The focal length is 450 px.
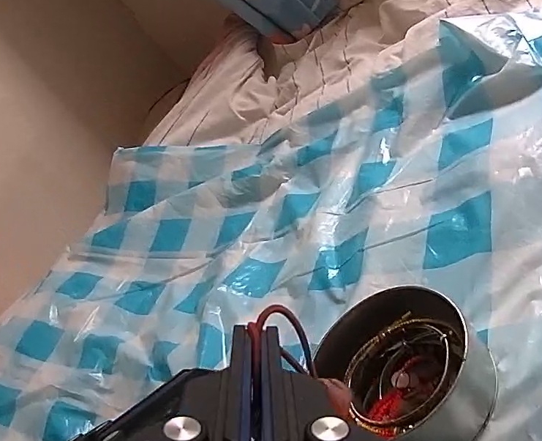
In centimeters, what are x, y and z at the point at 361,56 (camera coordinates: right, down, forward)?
(14.9, -26.7, 69.4)

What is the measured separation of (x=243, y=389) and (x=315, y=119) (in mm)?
575

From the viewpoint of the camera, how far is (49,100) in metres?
1.002

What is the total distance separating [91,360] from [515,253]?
1.528 feet

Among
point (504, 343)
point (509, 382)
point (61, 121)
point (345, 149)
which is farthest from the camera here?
point (61, 121)

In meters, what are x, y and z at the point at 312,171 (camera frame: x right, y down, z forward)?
(0.052, -0.062, 0.562)

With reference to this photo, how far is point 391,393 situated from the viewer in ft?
0.759

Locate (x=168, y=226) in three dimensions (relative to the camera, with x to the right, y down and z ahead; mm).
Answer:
(-153, 9, 661)

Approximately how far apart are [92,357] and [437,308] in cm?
42.5

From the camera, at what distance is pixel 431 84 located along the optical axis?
0.473 metres

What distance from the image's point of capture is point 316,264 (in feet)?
1.298

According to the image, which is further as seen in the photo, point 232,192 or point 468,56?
point 232,192

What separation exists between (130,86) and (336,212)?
3.074ft

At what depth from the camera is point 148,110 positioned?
120.1 cm

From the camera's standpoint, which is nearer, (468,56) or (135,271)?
(468,56)

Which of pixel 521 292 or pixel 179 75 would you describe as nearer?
pixel 521 292

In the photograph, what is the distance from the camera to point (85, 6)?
3.785 ft

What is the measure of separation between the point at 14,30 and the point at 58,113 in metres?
0.284

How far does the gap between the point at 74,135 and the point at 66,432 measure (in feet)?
2.596

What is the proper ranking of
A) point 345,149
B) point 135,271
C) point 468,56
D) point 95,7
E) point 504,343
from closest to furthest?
point 504,343 → point 468,56 → point 345,149 → point 135,271 → point 95,7

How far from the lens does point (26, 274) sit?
85.1 centimetres

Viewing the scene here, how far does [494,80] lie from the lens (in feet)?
1.264

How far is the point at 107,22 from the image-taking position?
119.2cm
